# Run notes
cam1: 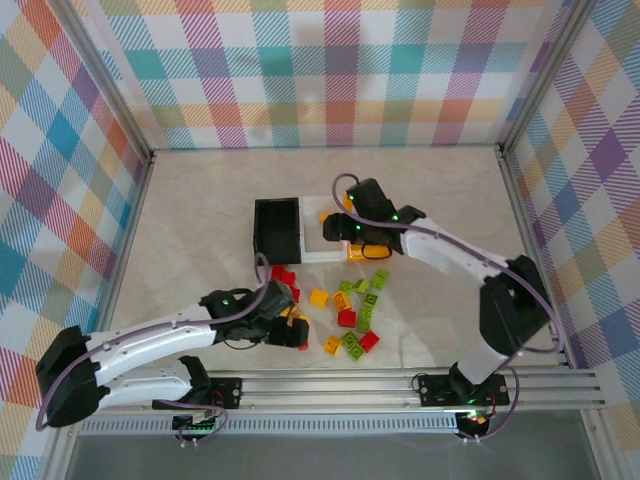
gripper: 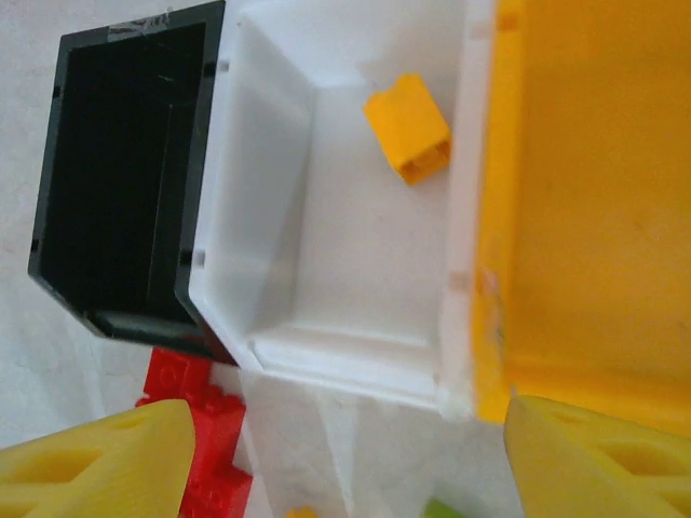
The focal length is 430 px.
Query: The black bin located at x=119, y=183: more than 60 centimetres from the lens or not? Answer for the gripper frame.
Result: No
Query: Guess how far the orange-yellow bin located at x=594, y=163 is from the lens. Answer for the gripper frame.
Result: 19.5 centimetres
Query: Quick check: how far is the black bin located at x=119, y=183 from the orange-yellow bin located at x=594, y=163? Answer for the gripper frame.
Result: 27.6 centimetres
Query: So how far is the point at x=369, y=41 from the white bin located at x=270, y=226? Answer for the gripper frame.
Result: 10.4 centimetres
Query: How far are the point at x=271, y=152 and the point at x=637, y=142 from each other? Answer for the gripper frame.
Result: 17.3 centimetres
